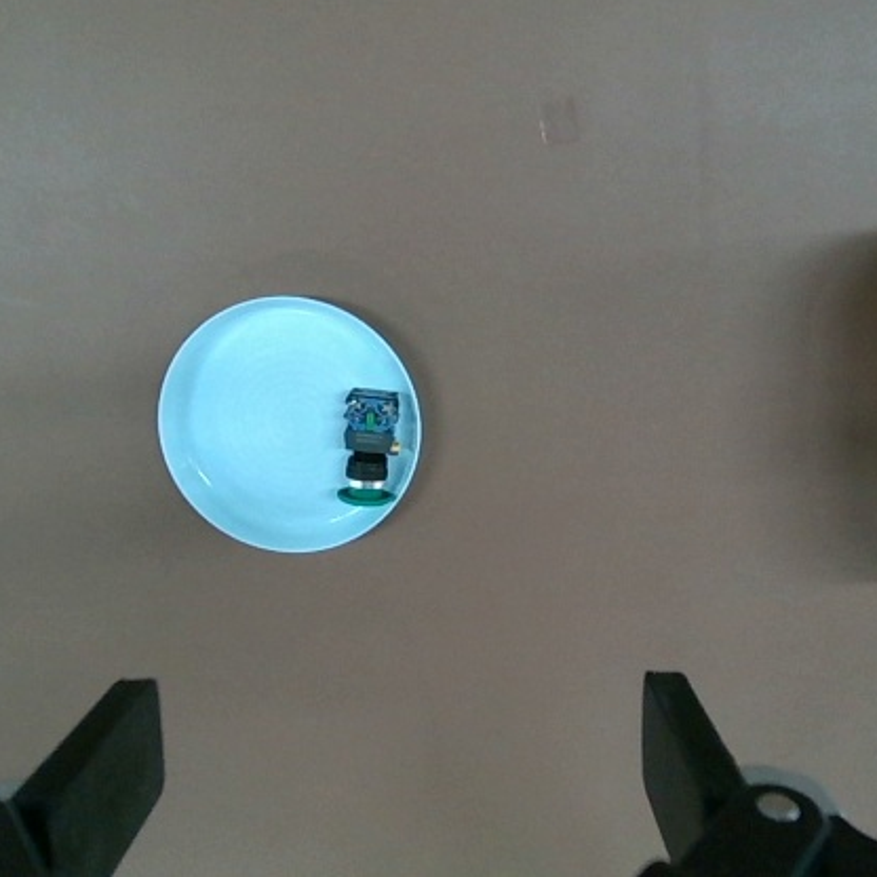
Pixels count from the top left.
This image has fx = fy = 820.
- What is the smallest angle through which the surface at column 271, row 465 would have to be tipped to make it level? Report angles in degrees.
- 3°
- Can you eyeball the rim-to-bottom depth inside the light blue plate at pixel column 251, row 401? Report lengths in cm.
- 1.4cm
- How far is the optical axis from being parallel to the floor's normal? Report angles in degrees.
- 15°
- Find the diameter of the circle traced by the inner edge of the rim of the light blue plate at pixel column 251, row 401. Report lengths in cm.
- 16.6cm
